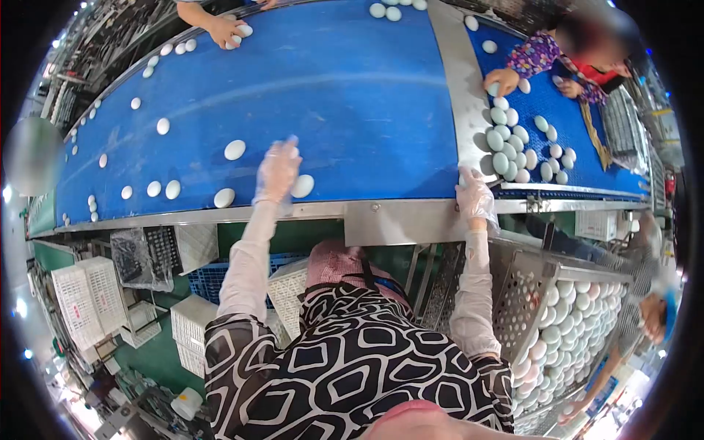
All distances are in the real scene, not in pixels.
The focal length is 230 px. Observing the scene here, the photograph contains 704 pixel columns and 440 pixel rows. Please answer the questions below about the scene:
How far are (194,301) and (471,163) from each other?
67.29 inches

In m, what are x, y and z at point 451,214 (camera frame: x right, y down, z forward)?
(0.250, -0.022, 0.500)

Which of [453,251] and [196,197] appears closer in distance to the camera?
[196,197]

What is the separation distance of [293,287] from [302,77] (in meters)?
0.89

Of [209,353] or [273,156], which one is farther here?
[273,156]

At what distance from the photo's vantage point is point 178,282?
4.679 ft

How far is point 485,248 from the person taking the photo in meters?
0.41

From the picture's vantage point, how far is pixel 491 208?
421mm

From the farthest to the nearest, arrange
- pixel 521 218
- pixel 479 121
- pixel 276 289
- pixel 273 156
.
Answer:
1. pixel 521 218
2. pixel 276 289
3. pixel 479 121
4. pixel 273 156

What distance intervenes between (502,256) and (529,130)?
45.8 cm

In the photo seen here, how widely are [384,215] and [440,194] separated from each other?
0.16m

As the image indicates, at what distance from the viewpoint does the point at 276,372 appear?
0.578ft

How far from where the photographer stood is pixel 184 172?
536 millimetres

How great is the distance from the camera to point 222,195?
1.638 feet

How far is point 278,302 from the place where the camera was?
105.9cm

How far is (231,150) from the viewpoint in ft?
1.58

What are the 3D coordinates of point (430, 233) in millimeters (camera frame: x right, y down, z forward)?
(194, 23, 502)

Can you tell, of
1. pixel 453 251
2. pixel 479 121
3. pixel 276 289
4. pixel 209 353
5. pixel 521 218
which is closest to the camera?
pixel 209 353

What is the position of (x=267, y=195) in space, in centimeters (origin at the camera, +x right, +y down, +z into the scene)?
(-16.5, -6.0, 44.3)

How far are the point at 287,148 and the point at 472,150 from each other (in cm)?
47.8

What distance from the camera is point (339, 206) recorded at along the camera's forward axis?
1.648 ft

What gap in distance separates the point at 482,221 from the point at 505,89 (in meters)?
0.42
